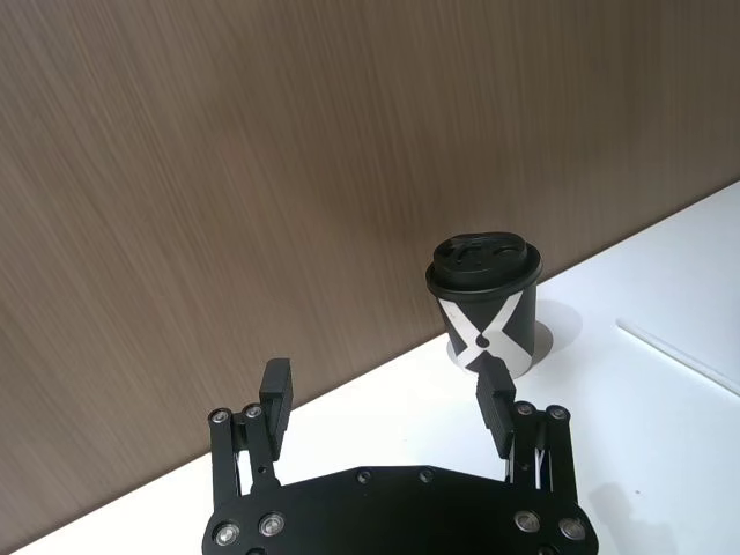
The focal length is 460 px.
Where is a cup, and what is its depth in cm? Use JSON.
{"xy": [481, 274], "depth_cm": 33.0}
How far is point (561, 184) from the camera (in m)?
0.478
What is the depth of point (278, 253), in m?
0.369
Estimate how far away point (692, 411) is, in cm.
31.1
